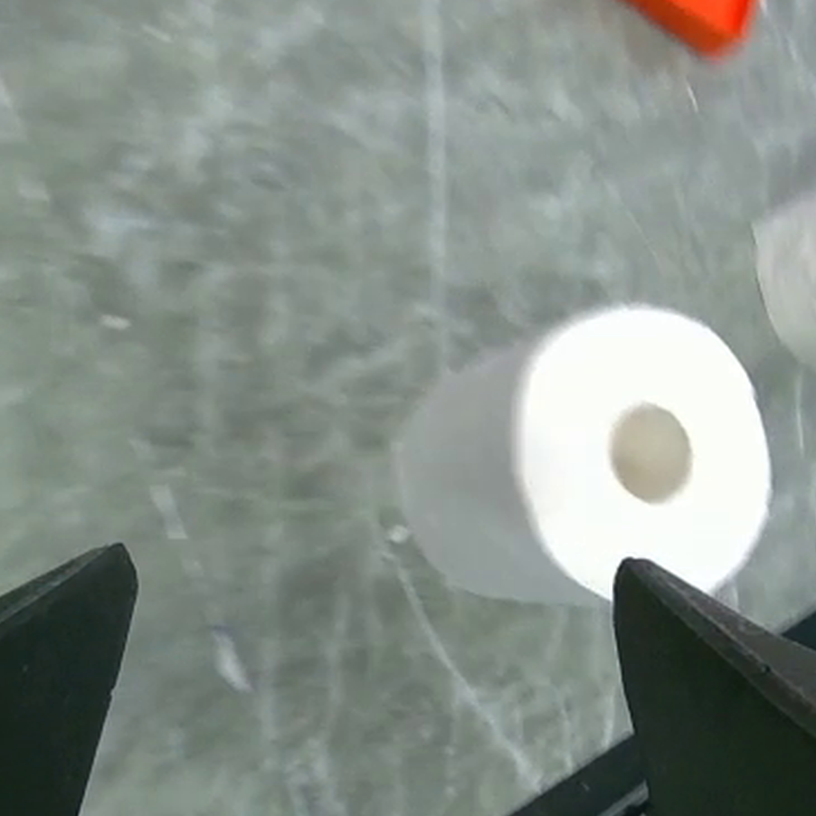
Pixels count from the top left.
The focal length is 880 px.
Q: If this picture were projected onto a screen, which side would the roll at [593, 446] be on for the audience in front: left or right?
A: right
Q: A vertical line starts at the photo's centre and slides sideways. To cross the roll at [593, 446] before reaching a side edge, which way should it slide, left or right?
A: right
